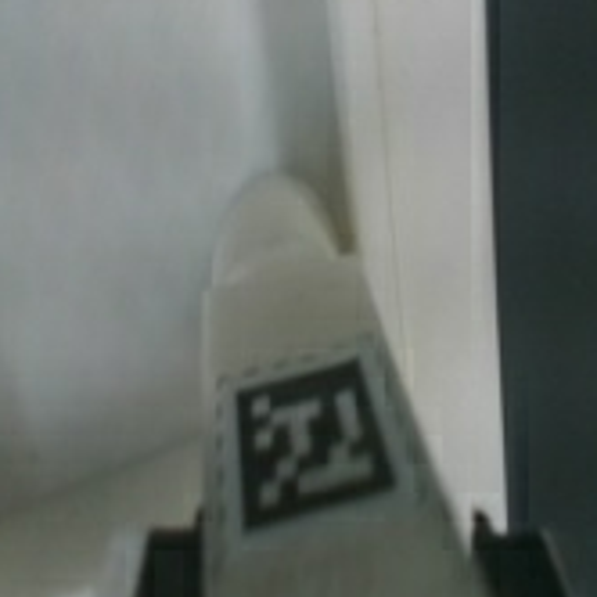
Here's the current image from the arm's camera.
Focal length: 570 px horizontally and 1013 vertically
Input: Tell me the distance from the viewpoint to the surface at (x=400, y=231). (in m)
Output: Around 0.117 m.
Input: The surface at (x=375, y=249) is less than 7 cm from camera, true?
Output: No.
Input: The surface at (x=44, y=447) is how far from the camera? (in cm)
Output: Around 15.1 cm.
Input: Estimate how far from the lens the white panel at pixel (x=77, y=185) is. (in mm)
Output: Around 136 mm.
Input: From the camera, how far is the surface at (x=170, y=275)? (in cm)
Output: Around 14.3 cm.
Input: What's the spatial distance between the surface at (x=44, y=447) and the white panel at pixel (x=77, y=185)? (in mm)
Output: Around 42 mm.
